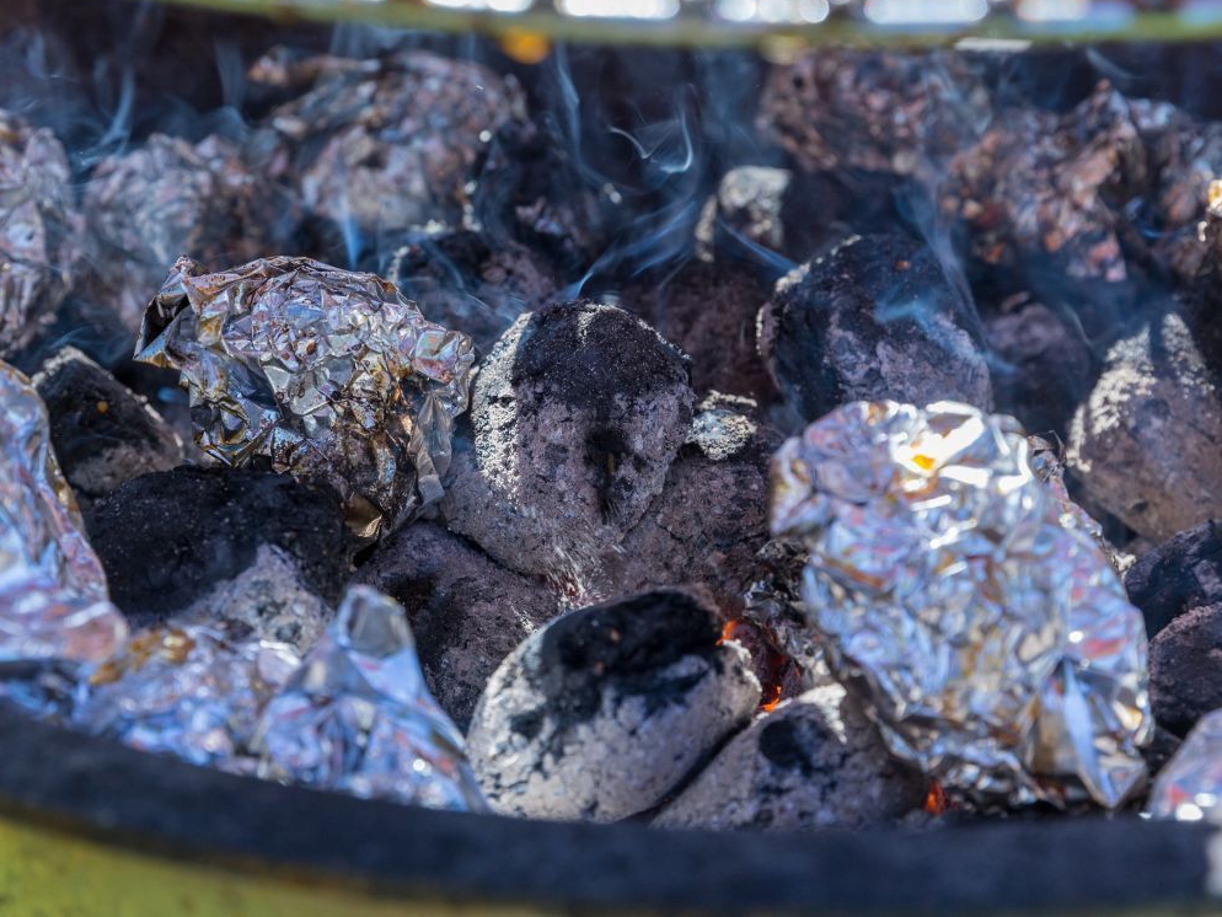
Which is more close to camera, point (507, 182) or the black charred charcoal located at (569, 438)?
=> It looks like the black charred charcoal located at (569, 438) is nearer.
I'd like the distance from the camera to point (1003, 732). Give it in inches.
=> 16.0 in or so.
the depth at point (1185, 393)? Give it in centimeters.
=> Maybe 52.8 cm.
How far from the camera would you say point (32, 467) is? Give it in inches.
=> I'd say 17.1 in.
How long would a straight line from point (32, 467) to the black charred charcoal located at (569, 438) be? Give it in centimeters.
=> About 12.2 cm apart.
